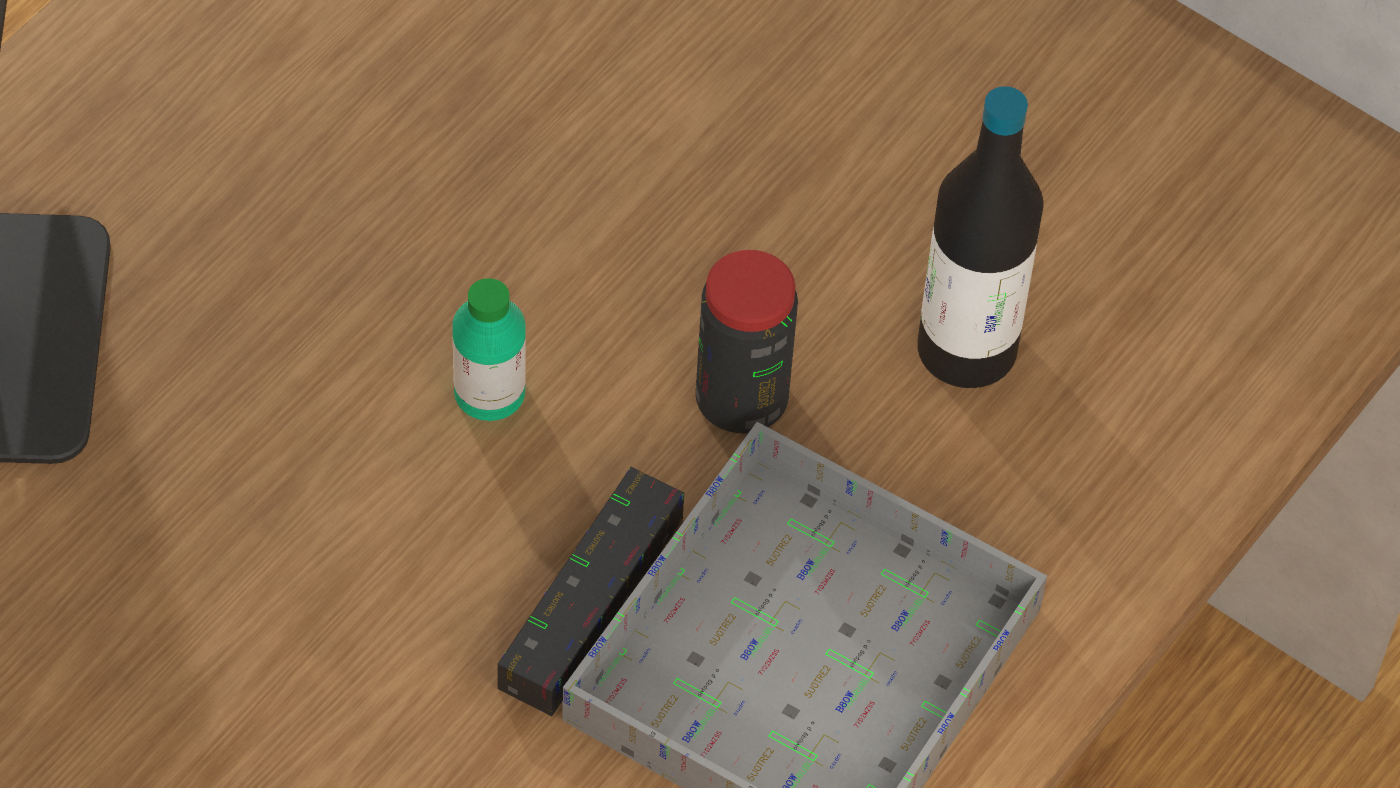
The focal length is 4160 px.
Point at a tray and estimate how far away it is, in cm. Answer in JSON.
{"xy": [802, 634], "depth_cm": 299.2}
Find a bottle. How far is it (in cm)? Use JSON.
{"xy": [982, 253], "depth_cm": 297.3}
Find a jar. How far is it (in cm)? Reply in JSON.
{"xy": [746, 341], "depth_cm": 298.0}
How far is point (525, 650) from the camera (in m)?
2.94
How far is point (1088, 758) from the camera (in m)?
3.84
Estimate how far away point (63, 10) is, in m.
3.28
